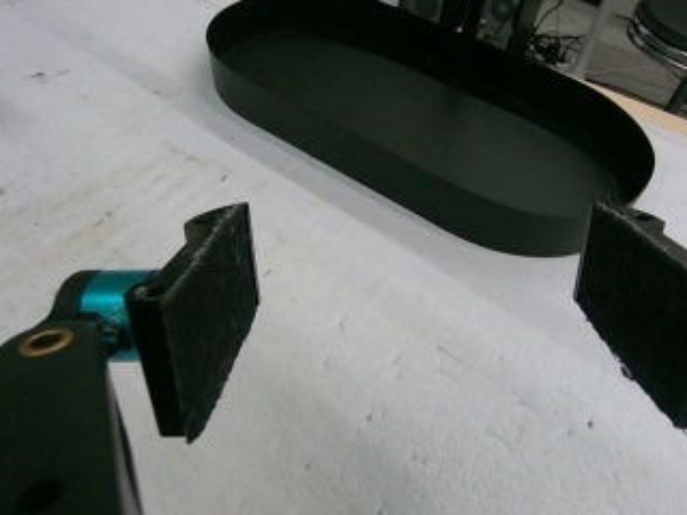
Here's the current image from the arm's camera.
Prompt: Please report the distance between the lens and the surface at (638, 460).
1) 11.5cm
2) 16.8cm
Response: 2

Prompt: What's the distance from my viewpoint to the surface at (308, 462)?
1) 33.7cm
2) 16.4cm
Response: 2

Prompt: Please identify which of the surface at (162, 413) and the surface at (376, 232) is nearest the camera.
1) the surface at (376, 232)
2) the surface at (162, 413)
Response: 2

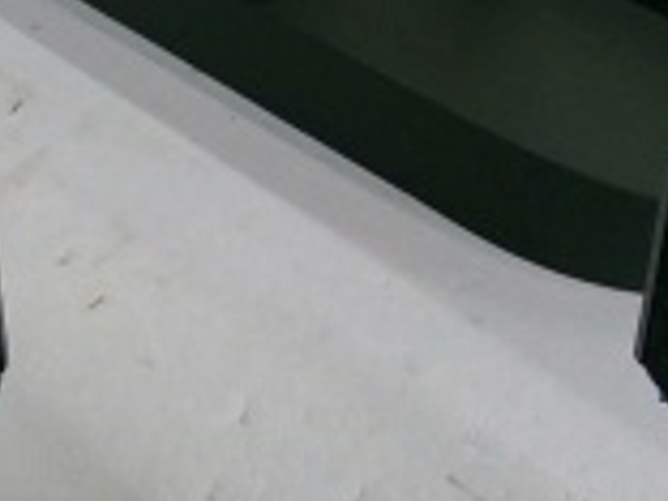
Prompt: Please report the distance between the lens and the surface at (580, 331).
1) 44.8cm
2) 22.0cm
Response: 2

Prompt: What's the distance from my viewpoint to the surface at (417, 331)?
1) 40.1cm
2) 21.2cm
Response: 2

Prompt: Please identify which of the surface at (57, 194) and the surface at (537, 83) is nearest the camera.
1) the surface at (57, 194)
2) the surface at (537, 83)
Response: 1

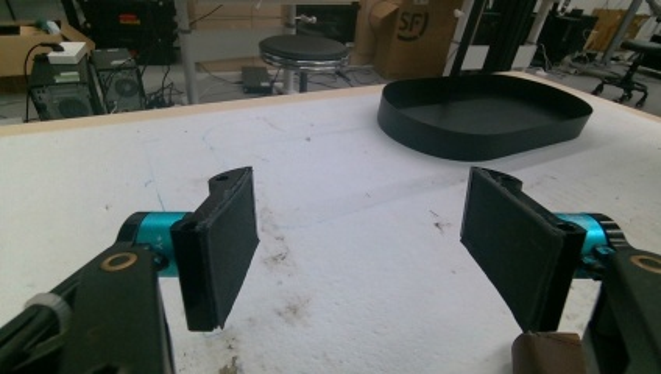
Prompt: Please report the distance between the lens and the surface at (435, 323).
1) 18.2cm
2) 33.3cm
Response: 1

Prompt: What's the distance from my viewpoint to the surface at (35, 66)?
1) 211.5cm
2) 120.4cm
Response: 2

Prompt: Please identify which of the surface at (572, 100) and the surface at (385, 349) is nearest the camera.
1) the surface at (385, 349)
2) the surface at (572, 100)
Response: 1

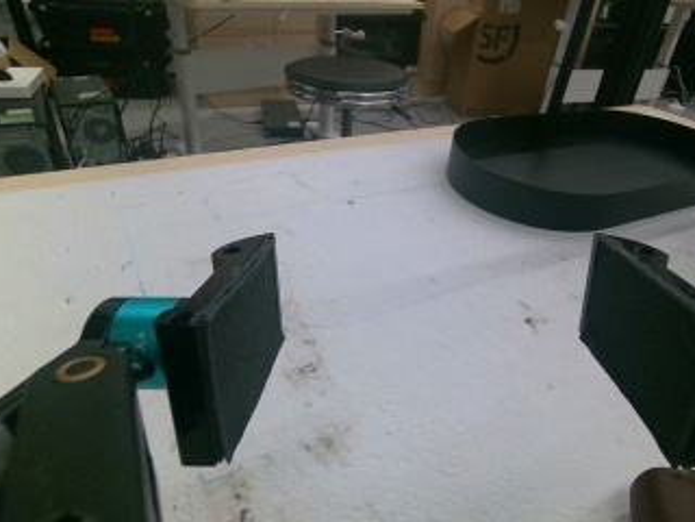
Prompt: Please report the distance between the lens and the surface at (476, 194).
1) 34.4cm
2) 60.2cm
Response: 1

Prompt: What's the distance from my viewpoint to the surface at (18, 318)?
1) 78.1cm
2) 142.8cm
3) 42.7cm
4) 23.4cm
Response: 4

Prompt: Please identify which of the surface at (398, 414) and the surface at (168, 329) is nearest the camera.
1) the surface at (398, 414)
2) the surface at (168, 329)
Response: 2

